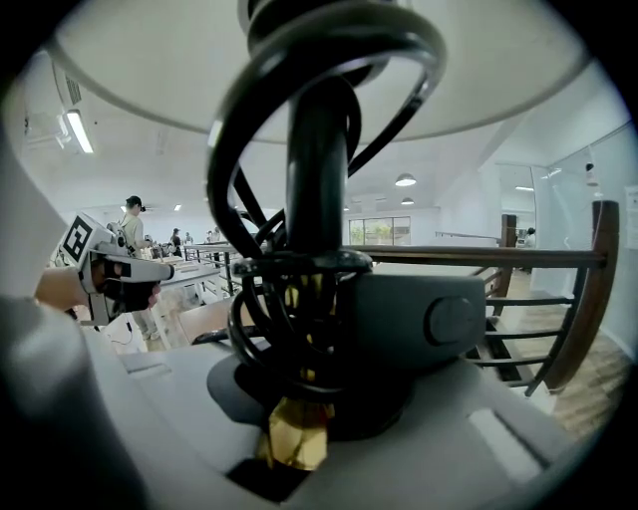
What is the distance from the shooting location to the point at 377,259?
2.186 feet

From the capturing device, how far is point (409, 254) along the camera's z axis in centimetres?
58.3
